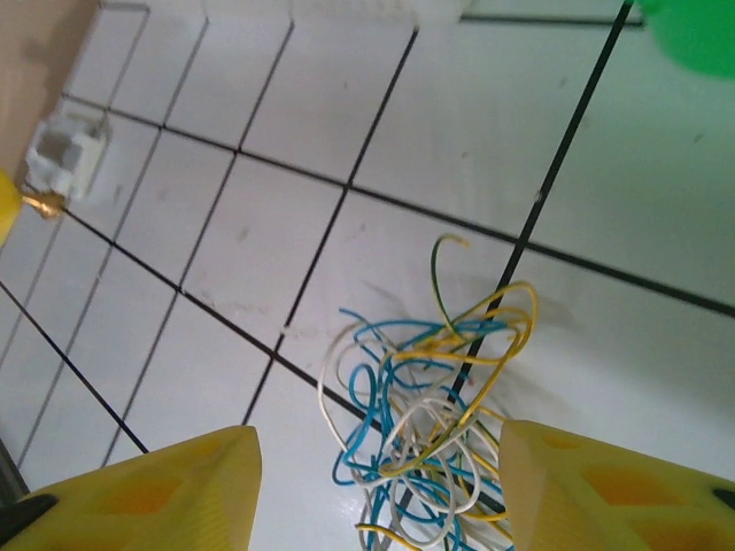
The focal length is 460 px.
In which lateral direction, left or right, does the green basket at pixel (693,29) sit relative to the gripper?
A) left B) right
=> B)
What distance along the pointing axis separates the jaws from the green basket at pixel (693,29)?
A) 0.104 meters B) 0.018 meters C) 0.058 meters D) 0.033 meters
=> A)
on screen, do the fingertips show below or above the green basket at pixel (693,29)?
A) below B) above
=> A)
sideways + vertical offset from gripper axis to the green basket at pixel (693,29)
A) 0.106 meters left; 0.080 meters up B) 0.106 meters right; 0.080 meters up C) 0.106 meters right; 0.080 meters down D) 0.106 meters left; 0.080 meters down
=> B)
